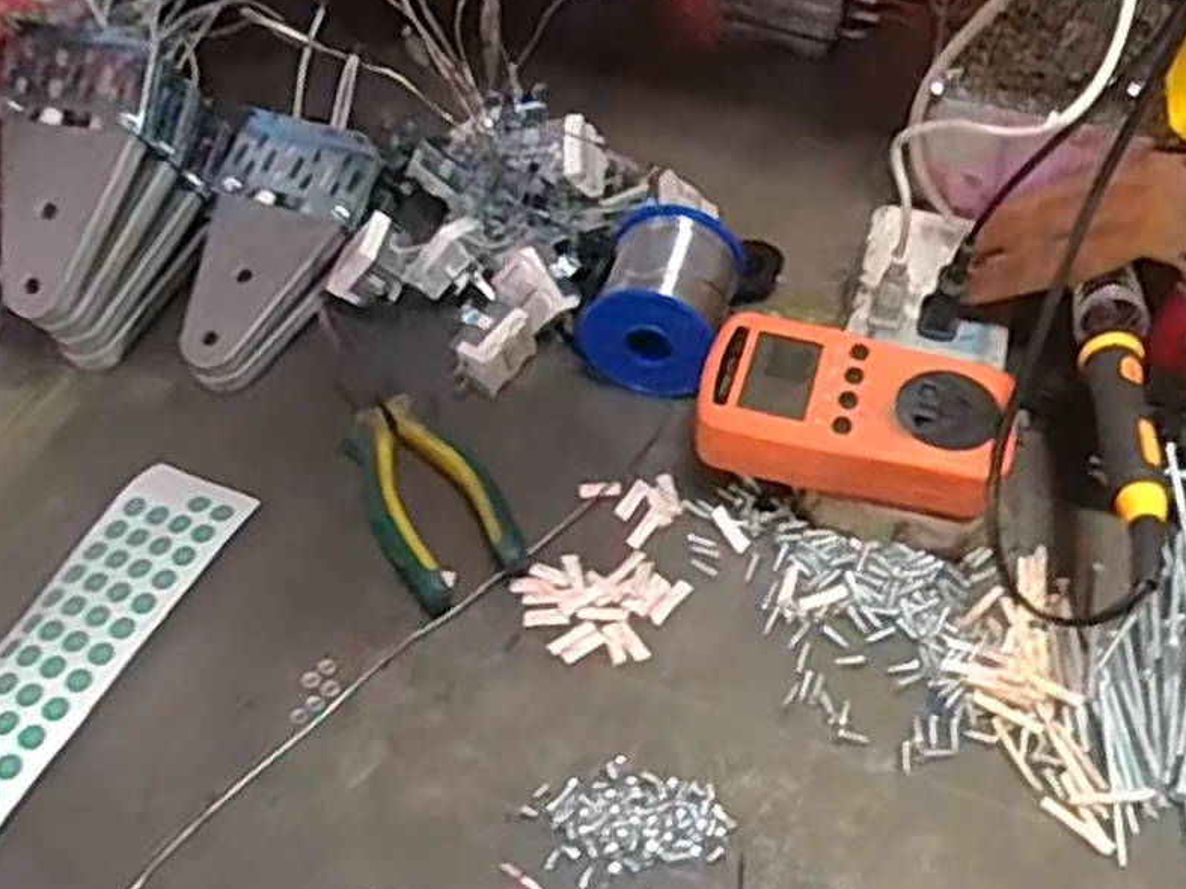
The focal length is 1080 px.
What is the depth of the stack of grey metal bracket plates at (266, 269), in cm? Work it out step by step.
Edge pixels: (318, 123), (218, 391)
Actual size ≈ 14.3 cm
Size in the image = √((318 − 218)² + (391 − 123)²) = 286 px
Depth = focal length × actual size ÷ size in the image = 1080 × 14.3 ÷ 286 = 54.0 cm
